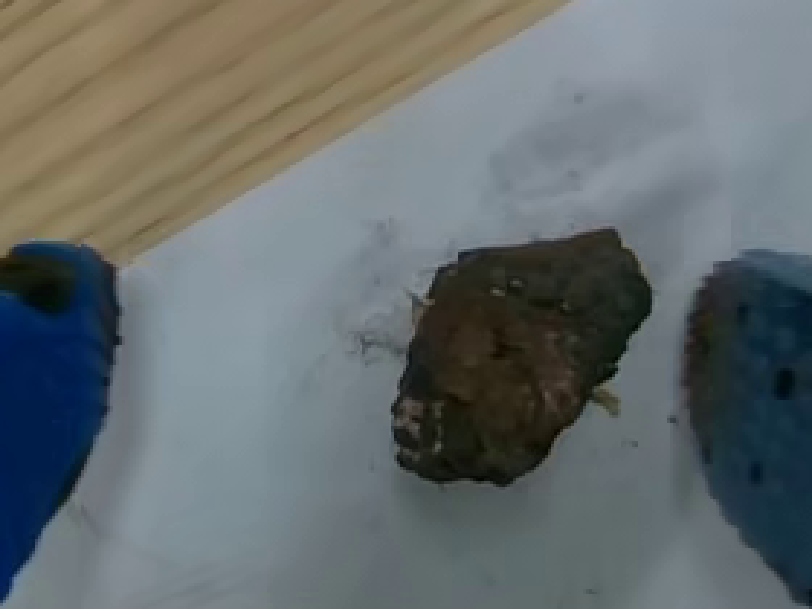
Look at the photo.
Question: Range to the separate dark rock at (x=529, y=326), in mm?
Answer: Approximately 102 millimeters

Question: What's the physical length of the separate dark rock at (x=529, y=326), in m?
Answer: Approximately 0.028 meters

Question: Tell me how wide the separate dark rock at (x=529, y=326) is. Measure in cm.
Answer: Approximately 1.7 centimeters

